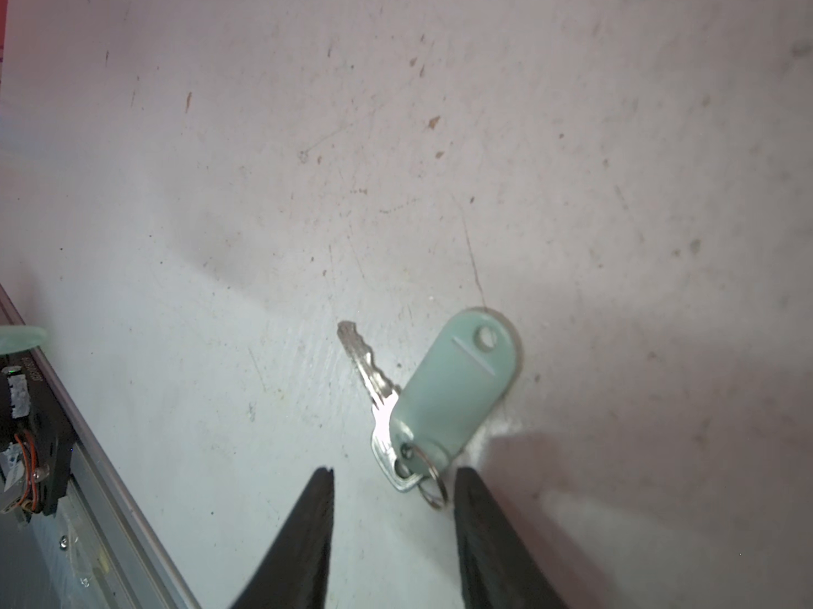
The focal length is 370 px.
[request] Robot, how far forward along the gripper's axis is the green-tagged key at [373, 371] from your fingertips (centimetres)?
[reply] 3.4 cm
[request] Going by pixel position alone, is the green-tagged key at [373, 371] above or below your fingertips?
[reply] above
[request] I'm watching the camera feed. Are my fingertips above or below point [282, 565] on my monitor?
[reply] above
